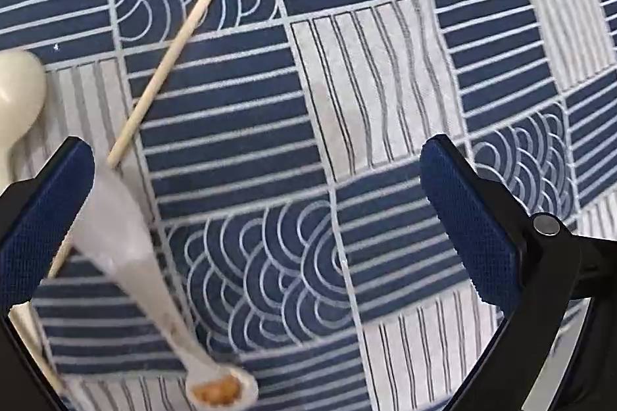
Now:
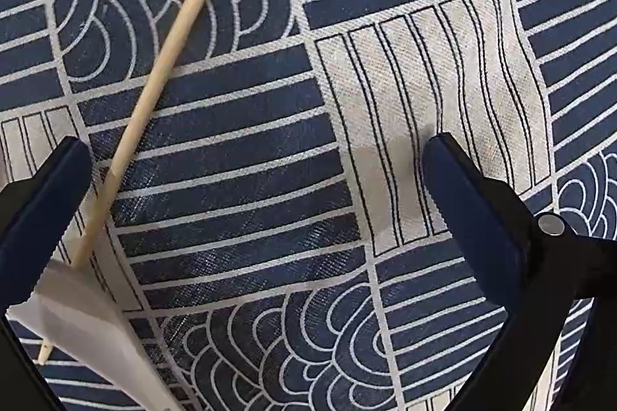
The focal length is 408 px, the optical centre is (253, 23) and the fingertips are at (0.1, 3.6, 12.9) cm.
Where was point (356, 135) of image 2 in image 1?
[316, 87]
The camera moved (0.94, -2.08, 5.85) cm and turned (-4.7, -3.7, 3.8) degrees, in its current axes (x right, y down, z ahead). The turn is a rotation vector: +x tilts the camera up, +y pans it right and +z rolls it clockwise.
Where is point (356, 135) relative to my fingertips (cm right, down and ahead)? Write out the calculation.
In image 1: (316, 87)
Lens distortion: small
With the camera's turn undone = (316, 87) rotated by (4.7, 3.7, -3.8) degrees = (346, 48)
Parallax in y = 48 − 135 = -87 px
Pixels from centre = 48 − 23 = 25 px
Depth = (focal length × move down − pixels from centre × move ahead) / parallax = (408 × (-2.08) − 25 × 5.85) / (-87) = (-848.64 − 146.25) / (-87) = -994.89 / (-87) = 11.4 cm
Right of the camera ≈ 3.0 cm
Down from the camera ≈ 3.3 cm
From the fingertips = (right, down, depth) − fingertips = (3.0, 3.3, 11.4) − (0.1, 3.6, 12.9) = (2.9, -0.3, -1.5) cm
Would closing now pinch that exact spot? maybe
